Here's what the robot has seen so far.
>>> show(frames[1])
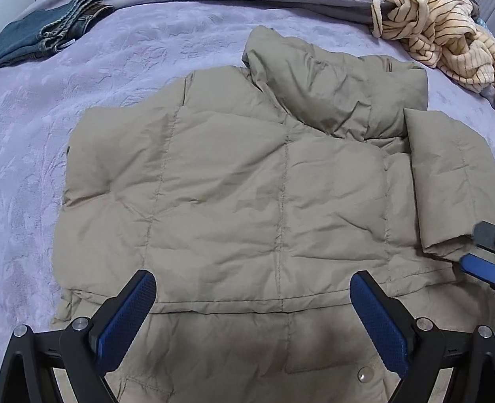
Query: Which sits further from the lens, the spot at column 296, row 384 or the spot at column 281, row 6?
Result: The spot at column 281, row 6 lies farther out.
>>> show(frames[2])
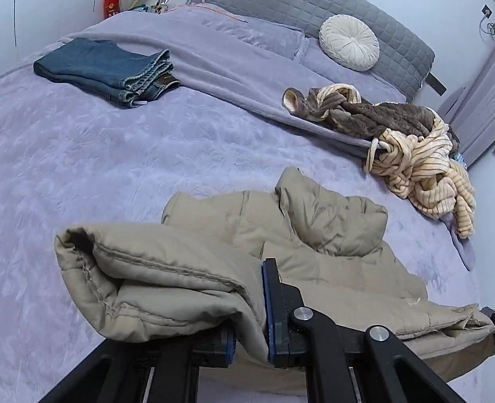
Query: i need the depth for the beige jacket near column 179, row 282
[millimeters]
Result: About 66 millimetres.
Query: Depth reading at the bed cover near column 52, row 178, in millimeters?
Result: Approximately 315 millimetres.
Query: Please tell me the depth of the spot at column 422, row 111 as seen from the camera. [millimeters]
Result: It's about 572 millimetres away.
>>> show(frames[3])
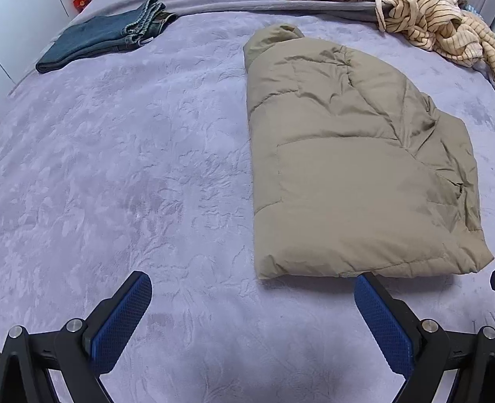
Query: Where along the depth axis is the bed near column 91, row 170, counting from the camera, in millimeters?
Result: Around 325 millimetres.
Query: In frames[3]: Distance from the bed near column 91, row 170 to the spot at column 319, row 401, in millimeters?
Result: Somewhere around 439 millimetres.
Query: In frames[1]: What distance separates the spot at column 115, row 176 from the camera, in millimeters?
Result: Estimated at 181 millimetres.
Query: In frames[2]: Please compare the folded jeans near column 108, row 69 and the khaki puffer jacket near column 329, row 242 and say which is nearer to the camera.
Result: The khaki puffer jacket is nearer.
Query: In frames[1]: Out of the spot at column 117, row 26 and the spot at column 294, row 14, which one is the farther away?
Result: The spot at column 294, row 14, I'd say.
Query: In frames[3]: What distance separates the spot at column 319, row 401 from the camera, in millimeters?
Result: I'd estimate 190 millimetres.
